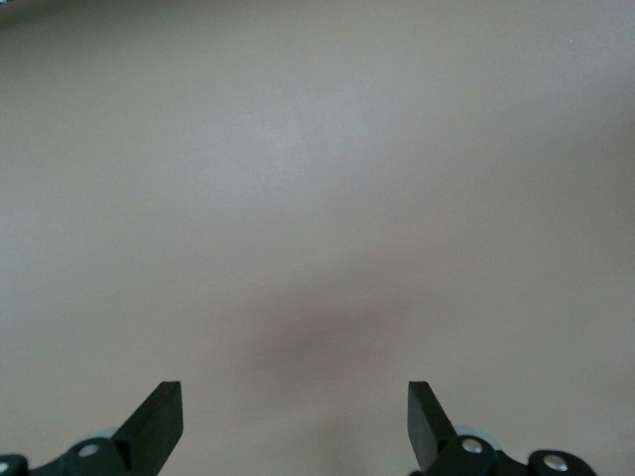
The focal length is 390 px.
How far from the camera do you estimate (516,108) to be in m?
0.562

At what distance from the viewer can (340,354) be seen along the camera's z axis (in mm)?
602

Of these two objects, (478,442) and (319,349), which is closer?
(478,442)

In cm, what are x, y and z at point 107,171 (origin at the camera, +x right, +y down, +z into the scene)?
(-31.2, -10.4, 55.9)

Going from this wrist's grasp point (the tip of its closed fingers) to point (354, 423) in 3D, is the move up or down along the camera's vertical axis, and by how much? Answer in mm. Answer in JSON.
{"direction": "down", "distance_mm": 230}

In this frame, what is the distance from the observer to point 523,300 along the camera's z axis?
0.598m

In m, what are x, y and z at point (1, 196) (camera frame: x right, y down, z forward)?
(-0.469, -0.067, 0.560)

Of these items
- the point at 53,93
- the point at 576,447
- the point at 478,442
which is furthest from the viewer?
the point at 576,447

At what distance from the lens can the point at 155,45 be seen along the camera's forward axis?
0.539m

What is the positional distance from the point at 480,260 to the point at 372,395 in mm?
272

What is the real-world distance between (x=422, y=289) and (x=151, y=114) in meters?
0.477

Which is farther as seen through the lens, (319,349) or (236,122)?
(319,349)

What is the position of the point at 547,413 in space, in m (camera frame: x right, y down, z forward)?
(0.369, 0.278, 0.621)

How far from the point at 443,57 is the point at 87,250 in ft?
1.955

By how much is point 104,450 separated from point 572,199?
66.2 cm

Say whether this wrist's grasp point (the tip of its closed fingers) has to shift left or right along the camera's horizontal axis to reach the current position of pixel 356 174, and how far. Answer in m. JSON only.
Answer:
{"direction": "right", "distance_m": 0.064}

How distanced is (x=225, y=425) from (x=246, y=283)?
0.237m

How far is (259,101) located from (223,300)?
300 mm

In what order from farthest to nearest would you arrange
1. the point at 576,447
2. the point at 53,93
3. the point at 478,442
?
the point at 576,447, the point at 53,93, the point at 478,442

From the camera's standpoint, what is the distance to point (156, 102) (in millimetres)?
549

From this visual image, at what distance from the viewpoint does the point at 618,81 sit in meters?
0.560

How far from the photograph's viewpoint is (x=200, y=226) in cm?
57.2

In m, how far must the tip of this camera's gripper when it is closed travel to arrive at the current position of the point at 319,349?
0.448

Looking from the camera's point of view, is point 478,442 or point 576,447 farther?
point 576,447

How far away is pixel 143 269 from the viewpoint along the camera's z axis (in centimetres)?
57.8

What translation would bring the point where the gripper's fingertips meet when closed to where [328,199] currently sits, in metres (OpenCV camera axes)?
(0.023, -0.125, 0.408)

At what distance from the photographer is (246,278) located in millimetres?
583
